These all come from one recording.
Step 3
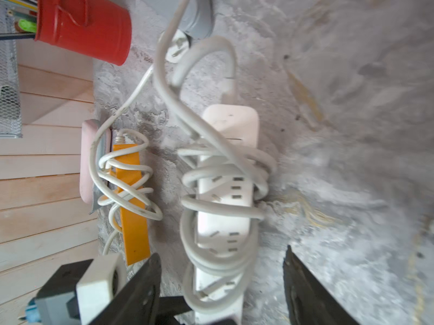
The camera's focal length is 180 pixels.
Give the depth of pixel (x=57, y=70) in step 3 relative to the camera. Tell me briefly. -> Looks like 459mm.
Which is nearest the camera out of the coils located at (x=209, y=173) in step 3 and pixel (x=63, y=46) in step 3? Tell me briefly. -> The coils located at (x=209, y=173) in step 3 sits closer.
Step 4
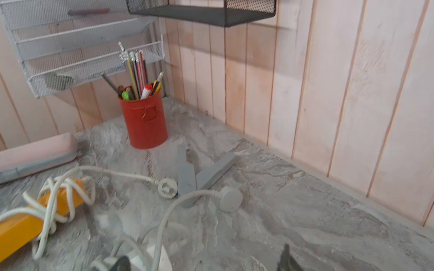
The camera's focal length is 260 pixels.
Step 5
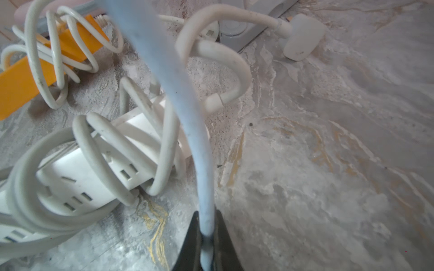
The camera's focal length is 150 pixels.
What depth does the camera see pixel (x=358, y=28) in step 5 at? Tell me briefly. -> Its depth is about 172mm.
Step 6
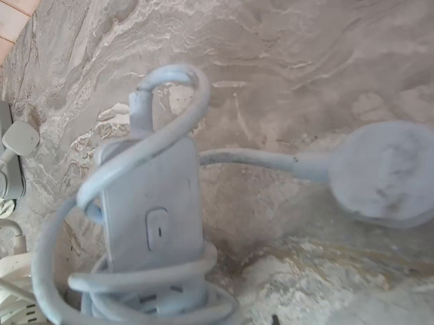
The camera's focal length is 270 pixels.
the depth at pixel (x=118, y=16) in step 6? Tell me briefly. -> It's about 245mm away.
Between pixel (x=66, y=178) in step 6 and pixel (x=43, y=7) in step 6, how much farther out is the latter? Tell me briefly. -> 46mm.
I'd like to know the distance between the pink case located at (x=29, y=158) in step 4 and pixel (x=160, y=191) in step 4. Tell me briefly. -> Around 299mm.
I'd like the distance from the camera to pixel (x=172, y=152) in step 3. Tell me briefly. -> 260mm.
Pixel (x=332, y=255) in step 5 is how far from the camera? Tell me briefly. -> It's 94mm away.
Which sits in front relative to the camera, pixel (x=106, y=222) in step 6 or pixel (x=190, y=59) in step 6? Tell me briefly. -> Pixel (x=106, y=222) in step 6 is closer.
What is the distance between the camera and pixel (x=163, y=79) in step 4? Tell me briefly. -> 820mm from the camera.
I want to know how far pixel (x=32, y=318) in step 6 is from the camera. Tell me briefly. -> I'd estimate 225mm.
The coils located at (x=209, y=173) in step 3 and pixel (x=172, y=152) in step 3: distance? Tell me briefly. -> ~151mm
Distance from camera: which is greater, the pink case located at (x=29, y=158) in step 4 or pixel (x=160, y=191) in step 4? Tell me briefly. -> That's the pink case located at (x=29, y=158) in step 4.
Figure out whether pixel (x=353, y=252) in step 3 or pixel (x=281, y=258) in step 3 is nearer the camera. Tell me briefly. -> Pixel (x=353, y=252) in step 3, by the look of it.
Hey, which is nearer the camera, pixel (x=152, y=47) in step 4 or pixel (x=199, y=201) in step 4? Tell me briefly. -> Pixel (x=199, y=201) in step 4, I think.
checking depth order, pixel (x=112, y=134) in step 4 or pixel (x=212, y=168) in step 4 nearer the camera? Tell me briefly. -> Pixel (x=212, y=168) in step 4 is closest.
